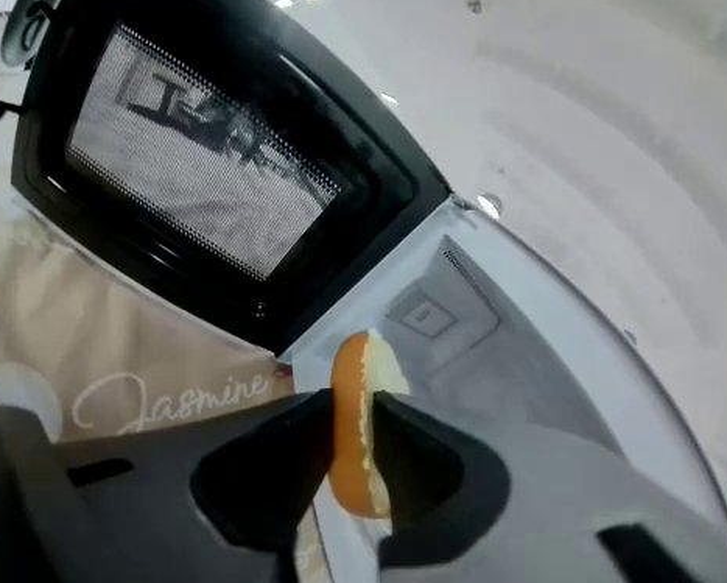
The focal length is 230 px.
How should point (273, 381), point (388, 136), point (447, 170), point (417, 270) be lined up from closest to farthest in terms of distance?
point (388, 136) → point (417, 270) → point (273, 381) → point (447, 170)

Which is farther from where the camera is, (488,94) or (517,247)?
(488,94)

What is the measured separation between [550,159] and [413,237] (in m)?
4.734

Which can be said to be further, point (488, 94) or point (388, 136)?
point (488, 94)

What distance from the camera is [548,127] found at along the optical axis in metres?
2.574

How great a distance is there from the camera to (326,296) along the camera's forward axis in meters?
0.215

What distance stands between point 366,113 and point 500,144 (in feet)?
17.228

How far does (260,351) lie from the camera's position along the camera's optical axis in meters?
0.241

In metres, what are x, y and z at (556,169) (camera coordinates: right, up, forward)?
(3.286, 1.998, 3.048)

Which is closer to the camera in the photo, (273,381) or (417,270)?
(417,270)

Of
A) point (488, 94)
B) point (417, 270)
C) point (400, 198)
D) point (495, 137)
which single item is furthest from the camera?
point (495, 137)

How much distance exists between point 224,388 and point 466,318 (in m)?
0.324

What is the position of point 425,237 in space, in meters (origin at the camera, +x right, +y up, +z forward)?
(0.052, 0.044, 0.188)

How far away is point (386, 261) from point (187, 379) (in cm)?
20.2

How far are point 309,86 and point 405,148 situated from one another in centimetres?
7.6

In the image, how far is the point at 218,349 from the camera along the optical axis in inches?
8.01

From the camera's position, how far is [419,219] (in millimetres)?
182

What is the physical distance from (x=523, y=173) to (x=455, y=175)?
64.14 inches

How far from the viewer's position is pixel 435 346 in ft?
1.247

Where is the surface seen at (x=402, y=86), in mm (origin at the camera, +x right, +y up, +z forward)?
(670, 3283, 3003)

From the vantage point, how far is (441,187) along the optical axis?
0.166 m

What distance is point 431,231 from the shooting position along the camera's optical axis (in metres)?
0.186

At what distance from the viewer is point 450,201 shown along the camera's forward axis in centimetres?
17.6
